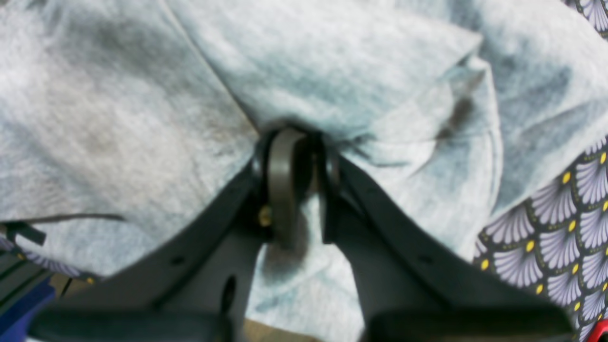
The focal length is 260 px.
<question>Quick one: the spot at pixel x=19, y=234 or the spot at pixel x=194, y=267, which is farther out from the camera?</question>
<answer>spot at pixel x=19, y=234</answer>
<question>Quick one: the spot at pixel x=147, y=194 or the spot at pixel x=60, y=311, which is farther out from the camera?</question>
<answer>spot at pixel x=147, y=194</answer>
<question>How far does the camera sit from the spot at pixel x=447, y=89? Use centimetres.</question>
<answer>10.8</answer>
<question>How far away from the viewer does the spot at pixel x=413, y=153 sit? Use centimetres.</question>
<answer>11.3</answer>
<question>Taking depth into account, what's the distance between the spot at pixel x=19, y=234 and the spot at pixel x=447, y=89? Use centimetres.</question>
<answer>18.9</answer>
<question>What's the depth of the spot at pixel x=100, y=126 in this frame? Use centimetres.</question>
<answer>9.6</answer>
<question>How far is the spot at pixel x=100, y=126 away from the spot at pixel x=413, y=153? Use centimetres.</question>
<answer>12.4</answer>
